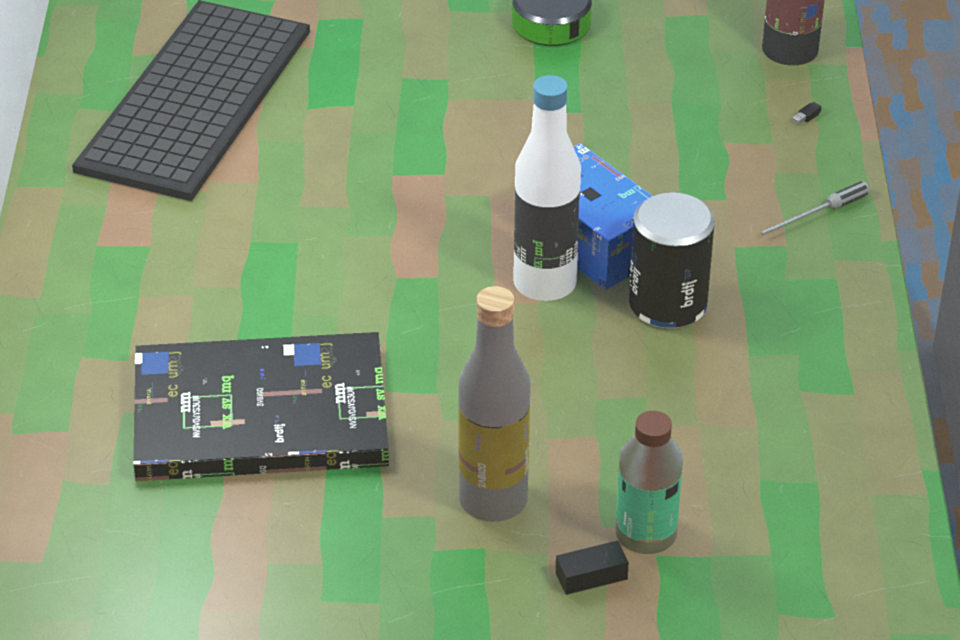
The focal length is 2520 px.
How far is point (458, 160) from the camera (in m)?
2.537
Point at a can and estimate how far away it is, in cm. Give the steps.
Location: (671, 260)
Edge pixels: (667, 328), (675, 193)
Apparent size = √((675 − 667)² + (328 − 193)²) = 135 px
Actual size ≈ 12.6 cm
Distance = focal length × actual size ÷ apparent size = 2520 × 12.6 ÷ 135 = 235.2 cm
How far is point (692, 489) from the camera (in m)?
2.200
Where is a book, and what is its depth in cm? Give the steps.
Location: (259, 406)
Edge pixels: (134, 413), (383, 398)
Apparent size = √((383 − 134)² + (413 − 398)²) = 249 px
Actual size ≈ 22.2 cm
Distance = focal length × actual size ÷ apparent size = 2520 × 22.2 ÷ 249 = 224.7 cm
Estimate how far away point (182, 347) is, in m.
2.301
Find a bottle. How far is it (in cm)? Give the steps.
Location: (494, 415)
Edge pixels: (458, 403), (529, 404)
Apparent size = √((529 − 458)² + (404 − 403)²) = 71 px
Actual size ≈ 5.9 cm
Distance = focal length × actual size ÷ apparent size = 2520 × 5.9 ÷ 71 = 209.4 cm
